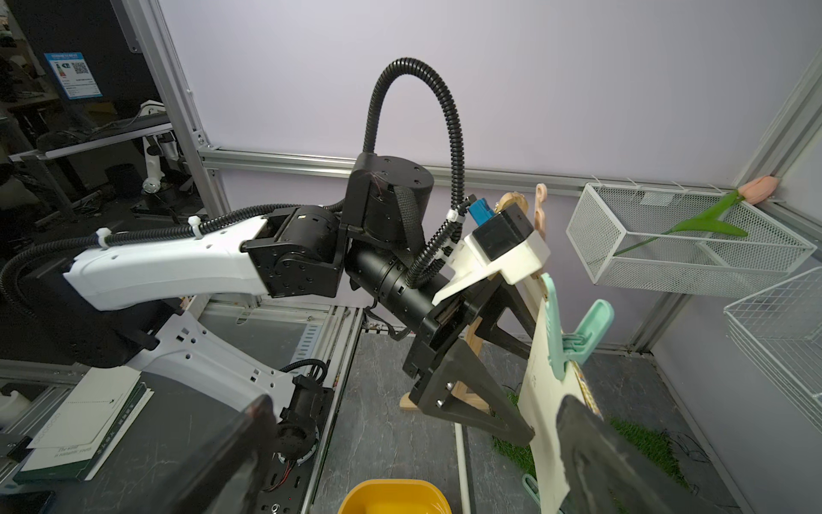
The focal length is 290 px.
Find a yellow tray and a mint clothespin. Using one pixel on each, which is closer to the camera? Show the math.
Yellow tray: at (378, 497), depth ~ 44.6 cm
Mint clothespin: at (569, 347), depth ~ 17.1 cm
Depths: 17.1 < 44.6
Closer: mint clothespin
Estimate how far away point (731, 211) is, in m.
0.49
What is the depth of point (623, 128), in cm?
48.2
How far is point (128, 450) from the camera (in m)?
0.51
